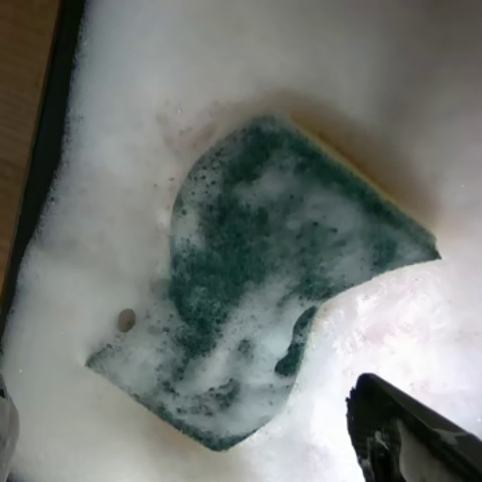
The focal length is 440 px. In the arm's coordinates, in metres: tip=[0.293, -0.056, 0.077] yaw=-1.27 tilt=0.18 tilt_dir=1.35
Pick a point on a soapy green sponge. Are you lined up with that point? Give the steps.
Soapy green sponge: at (284, 268)
Where the gripper would land: (207, 259)
Error right in the picture ≈ 0.028 m
Error up in the picture ≈ 0.001 m
Picture right, in the arm's axes = (cos(yaw), sin(yaw)) = (cos(-1.27), sin(-1.27)) = (0.296, -0.955)
Picture up, in the arm's axes = (-sin(yaw), cos(yaw)) = (0.955, 0.296)
Move = error right × picture right + error up × picture up = 0.028 × (0.296, -0.955) + 0.001 × (0.955, 0.296) = (0.009, -0.026) m
New position = tip + move = (0.293, -0.056) + (0.009, -0.026) = (0.302, -0.082) m
Distance to move = √(0.009² + (-0.026)²) = 0.028 m
Lined up (within 0.02 m)? 0.028 ≥ 0.02, so no
